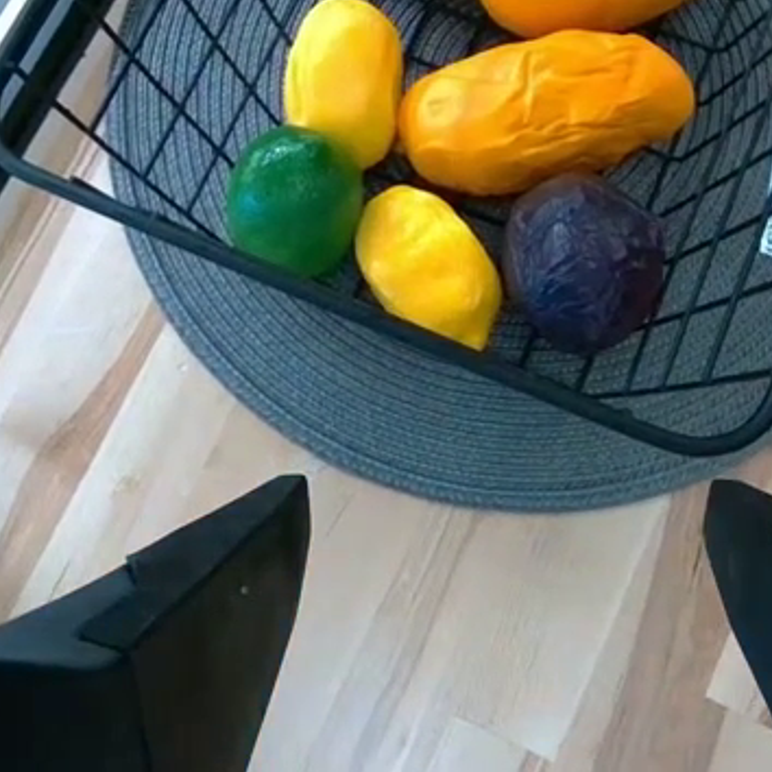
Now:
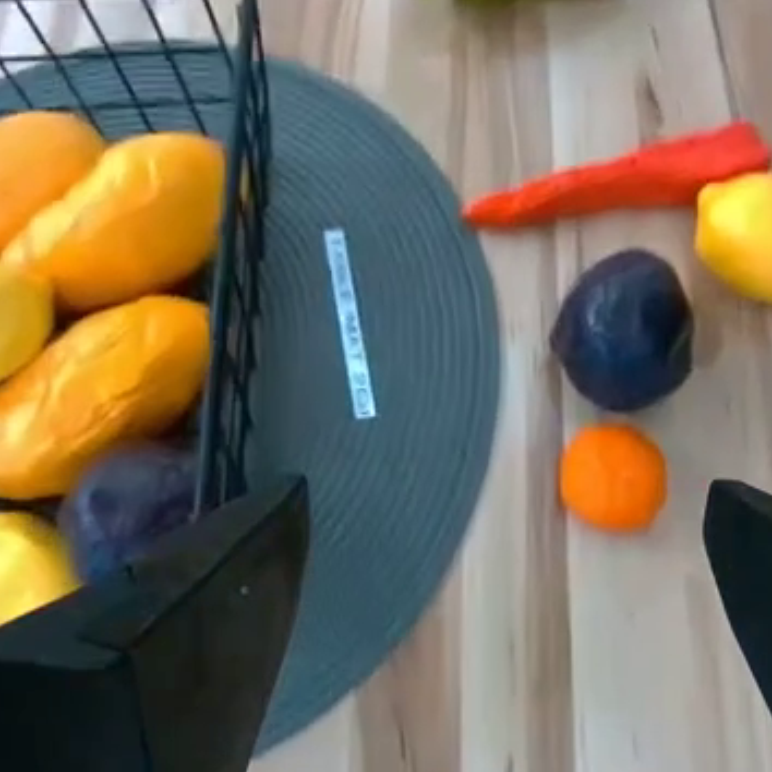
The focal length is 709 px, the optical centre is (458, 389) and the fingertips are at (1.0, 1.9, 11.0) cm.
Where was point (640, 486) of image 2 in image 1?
out of view
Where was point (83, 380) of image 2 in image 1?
[559, 92]
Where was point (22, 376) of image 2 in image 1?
[492, 58]
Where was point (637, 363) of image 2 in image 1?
out of view
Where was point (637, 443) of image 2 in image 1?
out of view
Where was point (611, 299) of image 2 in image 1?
out of view
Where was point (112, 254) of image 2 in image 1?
out of view
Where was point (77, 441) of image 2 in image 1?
[527, 151]
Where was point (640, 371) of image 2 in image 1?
out of view
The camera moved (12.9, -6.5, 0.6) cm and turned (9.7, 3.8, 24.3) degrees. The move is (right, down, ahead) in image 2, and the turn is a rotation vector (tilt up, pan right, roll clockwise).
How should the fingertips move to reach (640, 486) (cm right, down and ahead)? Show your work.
Same point in image 1: out of view, so can't triangulate
Estimated depth ≈ 27.2 cm
Right of the camera = (x − centre x) × depth / focal length = (640 − 458) × 27.2 / 709 = 7.0 cm
Down from the camera = (y − centre y) × depth / focal length = (486 − 389) × 27.2 / 709 = 3.7 cm
Offset = (right, down, depth) − fingertips = (7.0, 3.7, 27.2) − (1.0, 1.9, 11.0) = (6.0, 1.8, 16.2) cm
Would the fingertips close on that exact spot? no
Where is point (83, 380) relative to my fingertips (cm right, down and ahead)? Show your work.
Same point in image 1: (559, 92)
Lens distortion: small
Without the rotation = (559, 92) rotated by (-9.7, -3.8, -24.3) degrees = (409, 218)
Parallax in x = 409 − 83 = 326 px
Pixels from centre = 409 − 458 = -49 px
Depth = (focal length × move right − pixels from centre × move ahead) / parallax = (709 × 12.9 − (-49) × 0.6) / 326 = (9146.1 − (-29.4)) / 326 = 9175.5 / 326 = 28.1 cm
Right of the camera = (x − centre x) × depth / focal length = (83 − 458) × 28.1 / 709 = -14.9 cm
Down from the camera = (y − centre y) × depth / focal length = (380 − 389) × 28.1 / 709 = -0.4 cm
Offset = (right, down, depth) − fingertips = (-14.9, -0.4, 28.1) − (1.0, 1.9, 11.0) = (-15.9, -2.3, 17.1) cm
Would the fingertips close on that exact spot? no
